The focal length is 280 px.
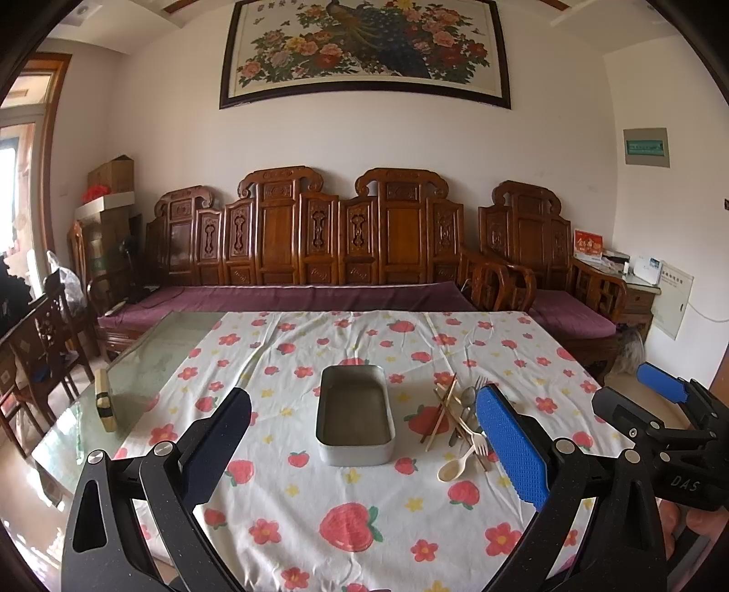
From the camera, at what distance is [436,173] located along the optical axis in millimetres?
1432

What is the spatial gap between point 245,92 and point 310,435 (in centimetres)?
184.8

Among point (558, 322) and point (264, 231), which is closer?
point (558, 322)

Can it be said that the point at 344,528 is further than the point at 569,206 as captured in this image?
No

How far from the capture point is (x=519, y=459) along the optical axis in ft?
0.234

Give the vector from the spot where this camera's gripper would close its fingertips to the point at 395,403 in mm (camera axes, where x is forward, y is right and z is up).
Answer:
(399, 62, -150)

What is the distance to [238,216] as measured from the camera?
1.484 meters

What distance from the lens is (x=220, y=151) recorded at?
4.522ft

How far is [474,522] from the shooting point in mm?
283

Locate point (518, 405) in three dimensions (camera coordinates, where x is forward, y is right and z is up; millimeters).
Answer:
(498, 322, -198)

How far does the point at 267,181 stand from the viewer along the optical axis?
1425mm

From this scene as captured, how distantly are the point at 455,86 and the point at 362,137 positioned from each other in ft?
2.200

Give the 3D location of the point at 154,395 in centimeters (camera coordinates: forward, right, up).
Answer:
(49.2, -48.6, -19.9)

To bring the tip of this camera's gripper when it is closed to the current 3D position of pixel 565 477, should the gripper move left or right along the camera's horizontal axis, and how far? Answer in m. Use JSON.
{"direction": "right", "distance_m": 0.054}

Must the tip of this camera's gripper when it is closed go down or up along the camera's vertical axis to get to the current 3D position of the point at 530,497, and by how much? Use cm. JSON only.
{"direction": "down", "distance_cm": 2.1}

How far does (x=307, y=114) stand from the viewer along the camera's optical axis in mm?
1313

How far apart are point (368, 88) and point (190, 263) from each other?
152.3 cm

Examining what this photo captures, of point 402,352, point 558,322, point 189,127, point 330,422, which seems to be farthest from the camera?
point 189,127

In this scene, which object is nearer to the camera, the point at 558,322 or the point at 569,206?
the point at 558,322

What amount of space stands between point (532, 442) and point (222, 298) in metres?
1.495

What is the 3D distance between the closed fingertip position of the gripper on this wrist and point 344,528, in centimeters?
30.2

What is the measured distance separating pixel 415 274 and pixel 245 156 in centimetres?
124.4

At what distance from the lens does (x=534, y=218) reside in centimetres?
142.8

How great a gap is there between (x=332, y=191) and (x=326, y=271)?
46.8 centimetres

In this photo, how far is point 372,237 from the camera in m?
1.492

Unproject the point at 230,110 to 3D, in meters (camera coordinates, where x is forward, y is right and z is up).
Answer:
(1.275, -0.838, 1.246)

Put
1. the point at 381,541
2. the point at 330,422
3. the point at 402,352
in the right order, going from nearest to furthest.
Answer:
the point at 381,541, the point at 330,422, the point at 402,352
